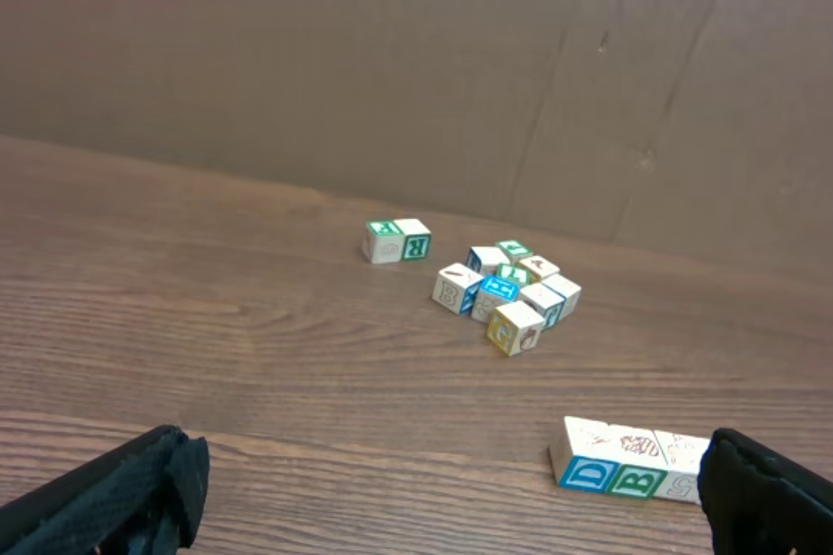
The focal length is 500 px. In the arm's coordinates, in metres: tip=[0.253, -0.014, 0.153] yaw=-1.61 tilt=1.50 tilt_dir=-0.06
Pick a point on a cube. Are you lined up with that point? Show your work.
Cube: pixel (515, 326)
Where the gripper would land if lowered straight down: below the picture
Gap right in the picture ≈ 0.094 m
Gap up in the picture ≈ 0.255 m
Picture right, in the arm's axes = (cos(yaw), sin(yaw)) = (cos(-1.61), sin(-1.61)) = (-0.039, -0.999)
Picture up, in the arm's axes = (-sin(yaw), cos(yaw)) = (0.999, -0.039)
Move = gap right * picture right + gap up * picture up = 0.094 * (-0.039, -0.999) + 0.255 * (0.999, -0.039) = (0.251, -0.104) m
Target = tip + move = (0.253, -0.014) + (0.251, -0.104) = (0.504, -0.118) m
Distance to move = sqrt(0.251^2 + (-0.104)^2) = 0.272 m
Lined up (within 0.02 m)? 0.272 >= 0.02, so no
